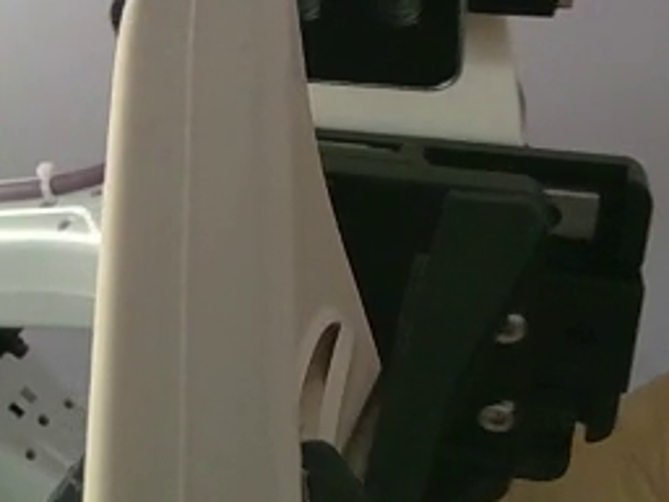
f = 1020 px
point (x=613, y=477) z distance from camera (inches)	27.4
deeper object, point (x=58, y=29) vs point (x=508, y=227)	point (x=58, y=29)
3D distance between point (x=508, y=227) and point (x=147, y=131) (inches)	5.2
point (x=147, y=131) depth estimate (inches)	2.6
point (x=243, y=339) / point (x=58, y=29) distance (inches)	28.1
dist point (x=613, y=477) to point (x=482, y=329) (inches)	21.8
